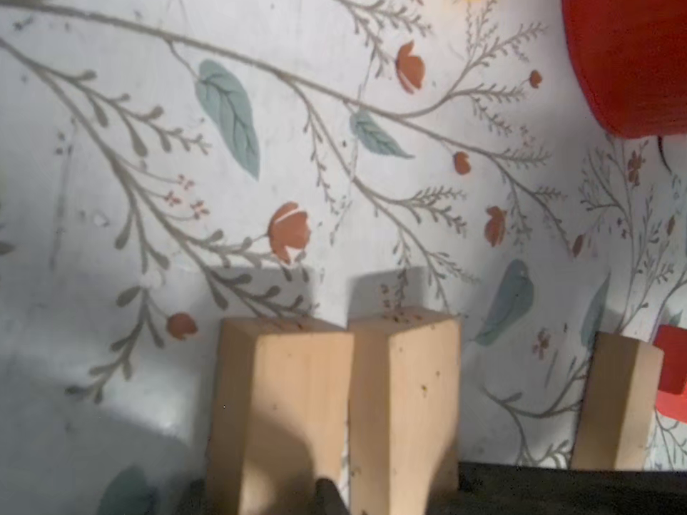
(1) Where along the depth axis is the spot at pixel [613, 334], counting from the camera? (Unit: cm) Just the number.
Solution: 20.8
(2) Please estimate how far the spot at pixel [327, 4] lies from the spot at pixel [508, 237]. (Unit: cm) Just the number.
Solution: 9.1
(3) between the spot at pixel [508, 237] and the spot at pixel [417, 443] which is further from camera
Solution: spot at pixel [508, 237]
(4) Estimate the camera's range to the spot at pixel [327, 4]. (Unit: cm) Just the number.
Solution: 10.7
(5) Between the spot at pixel [618, 396] and the spot at pixel [417, 443], how far is it? (Unit: cm) Just the number.
Solution: 11.7
